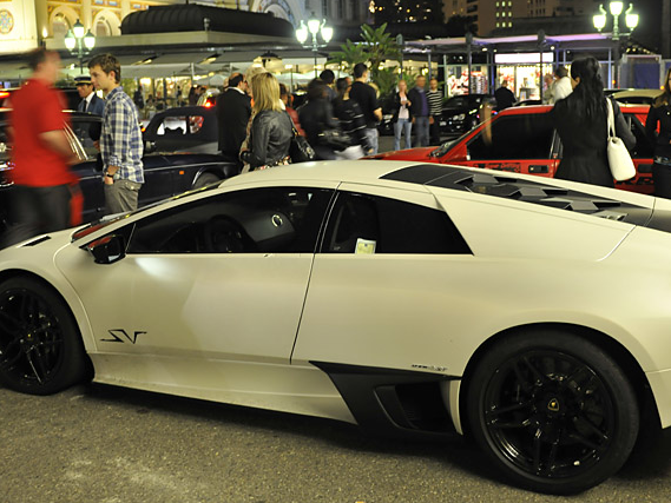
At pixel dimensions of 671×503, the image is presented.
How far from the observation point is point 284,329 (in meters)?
4.12

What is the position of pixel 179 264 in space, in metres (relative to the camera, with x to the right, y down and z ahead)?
(-0.78, 0.06, 4.49)

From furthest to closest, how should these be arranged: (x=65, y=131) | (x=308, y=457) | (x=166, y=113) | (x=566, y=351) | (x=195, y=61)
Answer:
(x=195, y=61) > (x=166, y=113) > (x=65, y=131) > (x=308, y=457) > (x=566, y=351)

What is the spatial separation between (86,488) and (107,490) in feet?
0.35

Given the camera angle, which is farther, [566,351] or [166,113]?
[166,113]

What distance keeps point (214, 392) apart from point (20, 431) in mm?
1048

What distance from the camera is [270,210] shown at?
455cm

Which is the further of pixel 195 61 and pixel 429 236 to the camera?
pixel 195 61

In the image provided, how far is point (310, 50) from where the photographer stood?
37990 millimetres

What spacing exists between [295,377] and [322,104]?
21.6ft

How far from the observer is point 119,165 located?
7639mm

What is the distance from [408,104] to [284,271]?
54.3ft

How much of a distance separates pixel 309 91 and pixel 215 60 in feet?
103

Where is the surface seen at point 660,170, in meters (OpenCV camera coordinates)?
(2.82, -0.70, 7.14)

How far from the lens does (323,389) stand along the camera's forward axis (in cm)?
413

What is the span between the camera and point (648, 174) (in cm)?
770

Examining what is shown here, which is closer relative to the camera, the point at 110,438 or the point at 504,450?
the point at 504,450

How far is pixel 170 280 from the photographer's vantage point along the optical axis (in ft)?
14.7

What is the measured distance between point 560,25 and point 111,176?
53.0m

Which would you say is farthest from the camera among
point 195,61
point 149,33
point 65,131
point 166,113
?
point 149,33

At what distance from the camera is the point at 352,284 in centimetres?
395

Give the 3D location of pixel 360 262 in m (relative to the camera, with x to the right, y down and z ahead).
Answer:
(0.12, 0.05, 3.97)

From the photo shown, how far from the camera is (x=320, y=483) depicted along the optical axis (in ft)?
12.8
